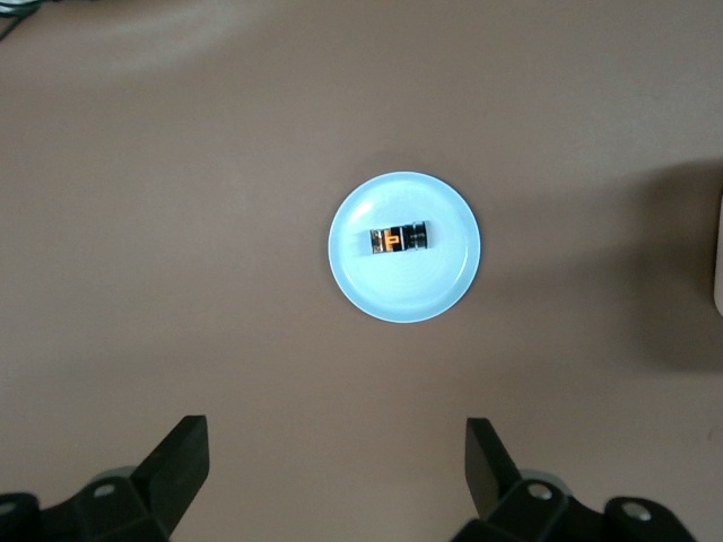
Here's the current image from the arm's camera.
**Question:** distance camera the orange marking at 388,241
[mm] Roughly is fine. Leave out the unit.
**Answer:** 519

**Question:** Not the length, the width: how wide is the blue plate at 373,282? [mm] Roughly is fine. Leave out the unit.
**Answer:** 187

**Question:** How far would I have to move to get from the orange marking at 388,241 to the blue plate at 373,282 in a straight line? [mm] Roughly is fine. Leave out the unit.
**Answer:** 64

